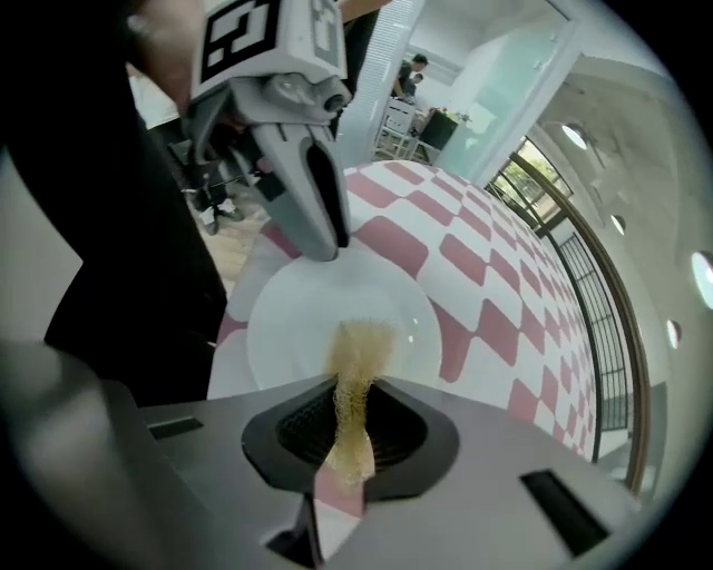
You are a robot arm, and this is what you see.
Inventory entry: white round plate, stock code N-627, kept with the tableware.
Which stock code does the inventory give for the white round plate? The stock code for the white round plate is N-627.
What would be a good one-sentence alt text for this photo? A gripper holds a tan, bristly item over a white plate on a checkered tablecloth, with a second gripper nearby.
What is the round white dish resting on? A pink and white checkered surface
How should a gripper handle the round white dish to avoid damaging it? Grip its rim gently and keep it level
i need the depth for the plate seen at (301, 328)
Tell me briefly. I'd estimate 0.121 metres.
